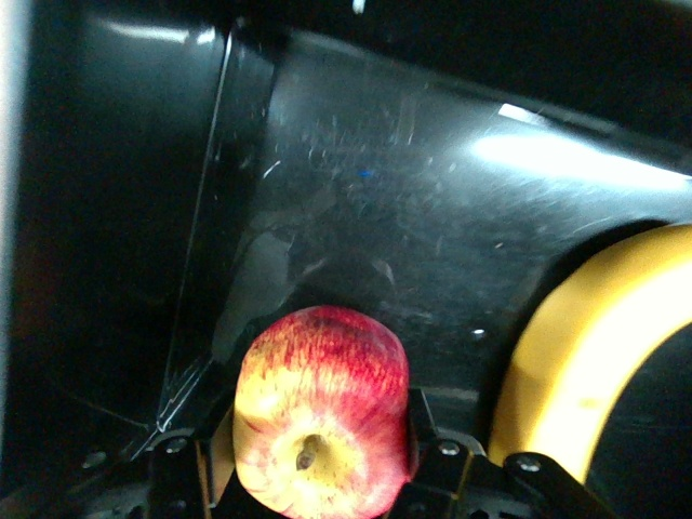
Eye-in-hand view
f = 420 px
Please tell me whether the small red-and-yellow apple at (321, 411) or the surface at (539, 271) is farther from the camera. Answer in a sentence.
I'd go with the surface at (539, 271).

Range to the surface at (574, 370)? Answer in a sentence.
The surface at (574, 370) sits about 16.7 centimeters away.

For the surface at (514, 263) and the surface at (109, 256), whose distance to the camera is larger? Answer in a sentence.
I'd go with the surface at (514, 263).

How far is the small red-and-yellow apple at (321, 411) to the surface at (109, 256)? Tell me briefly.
roughly 9.3 centimeters

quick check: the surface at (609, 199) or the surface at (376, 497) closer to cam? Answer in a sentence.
The surface at (376, 497) is closer.

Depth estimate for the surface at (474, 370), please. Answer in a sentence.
The surface at (474, 370) sits about 21.2 centimeters away.

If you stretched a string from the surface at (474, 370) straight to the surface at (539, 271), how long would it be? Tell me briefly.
~5.9 centimeters

